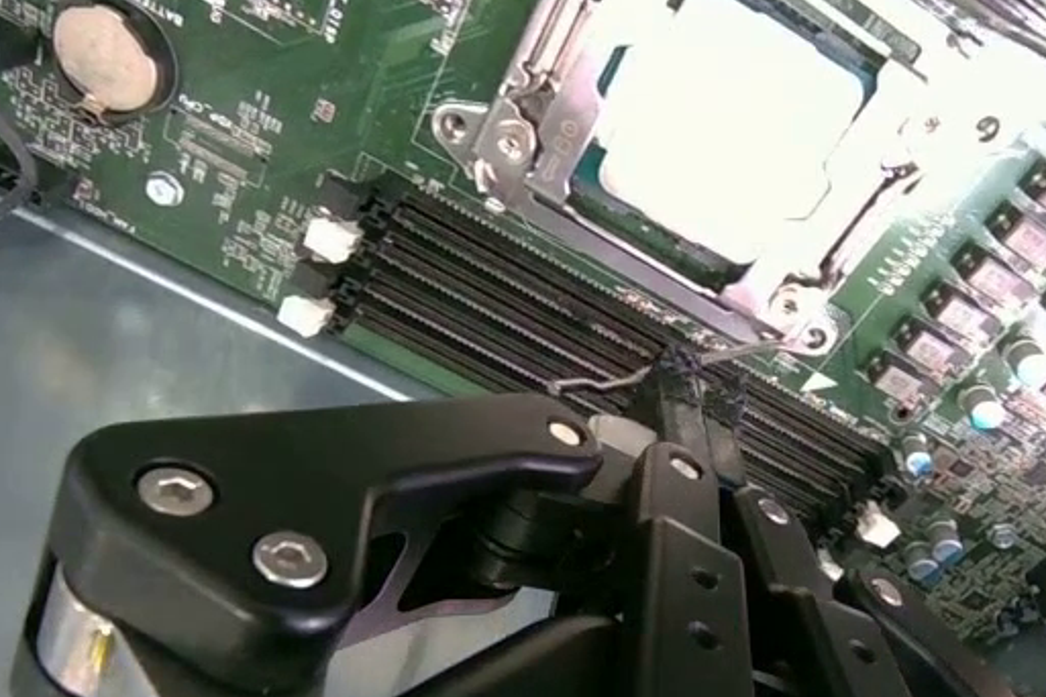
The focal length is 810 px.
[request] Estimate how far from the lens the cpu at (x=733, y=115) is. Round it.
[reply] 16 cm.
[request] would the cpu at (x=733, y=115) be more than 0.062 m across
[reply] No.
